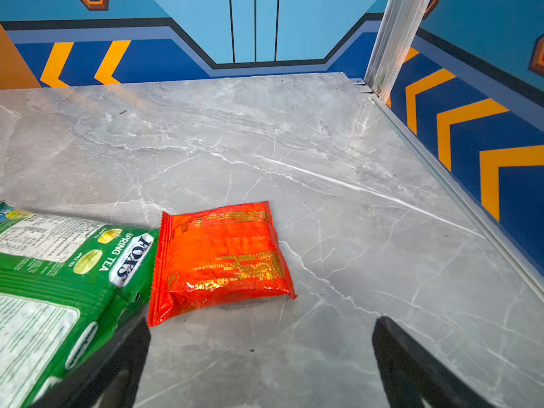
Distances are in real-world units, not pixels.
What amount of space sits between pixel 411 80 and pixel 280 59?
225mm

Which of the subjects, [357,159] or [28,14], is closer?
[357,159]

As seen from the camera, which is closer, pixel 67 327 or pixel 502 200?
pixel 67 327

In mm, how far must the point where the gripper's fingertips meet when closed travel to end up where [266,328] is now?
69

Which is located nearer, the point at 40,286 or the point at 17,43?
the point at 40,286

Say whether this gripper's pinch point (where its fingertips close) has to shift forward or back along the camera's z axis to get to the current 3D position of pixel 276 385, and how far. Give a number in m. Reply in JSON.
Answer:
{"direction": "forward", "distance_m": 0.043}

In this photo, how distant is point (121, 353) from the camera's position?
76mm

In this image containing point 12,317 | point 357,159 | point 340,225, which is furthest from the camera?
point 357,159

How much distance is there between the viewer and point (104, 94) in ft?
1.114

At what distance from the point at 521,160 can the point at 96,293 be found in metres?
0.407

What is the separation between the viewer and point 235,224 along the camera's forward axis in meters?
0.184

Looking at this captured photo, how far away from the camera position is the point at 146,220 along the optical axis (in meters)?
0.205

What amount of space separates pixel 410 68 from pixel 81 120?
0.510 metres

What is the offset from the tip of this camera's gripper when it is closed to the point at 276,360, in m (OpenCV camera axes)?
(0.007, 0.043, 0.051)

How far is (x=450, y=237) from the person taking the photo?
0.213 metres

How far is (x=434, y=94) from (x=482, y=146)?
0.106 meters

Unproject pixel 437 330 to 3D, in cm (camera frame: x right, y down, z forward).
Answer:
(11.3, 8.1, 16.4)

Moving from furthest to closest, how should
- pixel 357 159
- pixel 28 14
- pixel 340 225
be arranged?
1. pixel 28 14
2. pixel 357 159
3. pixel 340 225

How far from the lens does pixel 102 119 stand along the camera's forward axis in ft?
0.980

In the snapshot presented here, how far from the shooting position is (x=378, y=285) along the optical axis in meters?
0.181

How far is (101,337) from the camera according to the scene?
0.428 ft

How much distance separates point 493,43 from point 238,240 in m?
0.355

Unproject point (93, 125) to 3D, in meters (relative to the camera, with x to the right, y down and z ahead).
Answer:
(-0.237, -0.097, 0.289)

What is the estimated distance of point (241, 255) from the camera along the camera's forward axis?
0.548ft

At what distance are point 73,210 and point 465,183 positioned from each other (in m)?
0.463

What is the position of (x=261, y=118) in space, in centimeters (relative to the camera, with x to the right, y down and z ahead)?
(-1.5, -11.2, 31.8)

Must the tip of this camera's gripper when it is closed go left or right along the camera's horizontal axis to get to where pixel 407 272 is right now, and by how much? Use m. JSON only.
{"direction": "right", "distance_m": 0.112}
